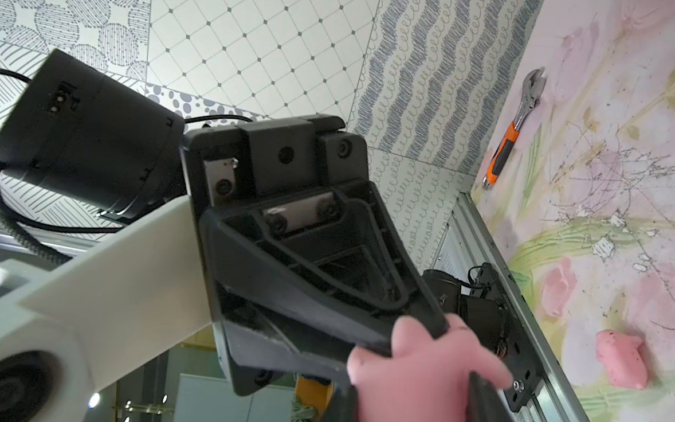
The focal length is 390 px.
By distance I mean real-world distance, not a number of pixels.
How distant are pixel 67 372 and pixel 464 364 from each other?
0.112 metres

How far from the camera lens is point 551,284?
0.423m

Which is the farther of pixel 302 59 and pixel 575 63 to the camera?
pixel 302 59

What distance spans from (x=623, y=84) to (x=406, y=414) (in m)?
0.429

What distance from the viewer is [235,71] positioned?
2.230 ft

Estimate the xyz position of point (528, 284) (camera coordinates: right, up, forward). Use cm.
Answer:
(24.8, -8.9, 46.8)

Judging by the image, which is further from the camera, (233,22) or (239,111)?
(239,111)

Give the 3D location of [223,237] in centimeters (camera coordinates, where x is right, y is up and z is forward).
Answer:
(-3.6, -0.8, 13.7)

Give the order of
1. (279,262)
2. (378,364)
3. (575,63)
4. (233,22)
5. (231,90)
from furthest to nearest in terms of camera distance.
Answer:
1. (231,90)
2. (233,22)
3. (575,63)
4. (279,262)
5. (378,364)

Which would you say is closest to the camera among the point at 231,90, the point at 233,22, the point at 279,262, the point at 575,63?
the point at 279,262

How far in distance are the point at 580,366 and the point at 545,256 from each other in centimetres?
12.8

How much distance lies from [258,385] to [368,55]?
1.924 feet

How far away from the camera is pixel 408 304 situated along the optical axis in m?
0.115

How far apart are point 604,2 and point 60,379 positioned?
22.19 inches

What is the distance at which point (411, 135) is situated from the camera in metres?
0.712

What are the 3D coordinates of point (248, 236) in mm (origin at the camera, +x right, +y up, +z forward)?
(-29, -8, 141)

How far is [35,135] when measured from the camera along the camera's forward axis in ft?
0.581

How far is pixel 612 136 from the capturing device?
1.181 feet

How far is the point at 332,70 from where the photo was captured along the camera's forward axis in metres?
0.669

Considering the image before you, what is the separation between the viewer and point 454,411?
8.8 cm

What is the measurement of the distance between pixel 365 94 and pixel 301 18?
6.10 inches

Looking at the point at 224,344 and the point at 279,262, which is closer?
the point at 279,262

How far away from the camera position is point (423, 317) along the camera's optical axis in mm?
109
